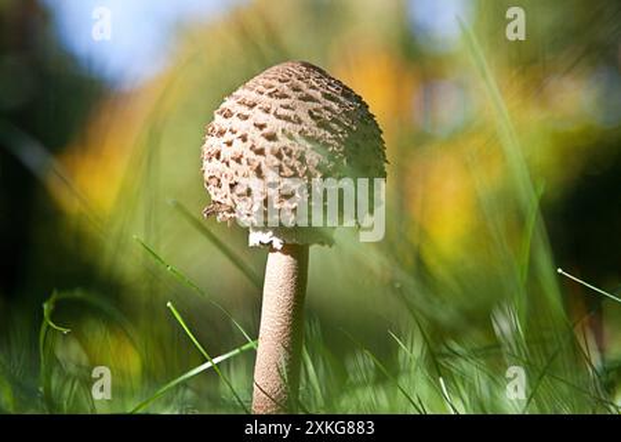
* **range to the mushroom stem (cm):** 41.2
* **real distance the spot at pixel (540, 40) to the grass blade located at (192, 375) (cm):** 23.5
* **the spot at pixel (540, 40) distance to camera (cm):** 49.8
* **real distance the mushroom stem located at (280, 332) to the spot at pixel (342, 191) (cm):** 6.4
* **distance from camera to the grass blade located at (192, 375) (cm):** 39.0
* **distance from camera to the mushroom located at (286, 148) (cm):** 37.8
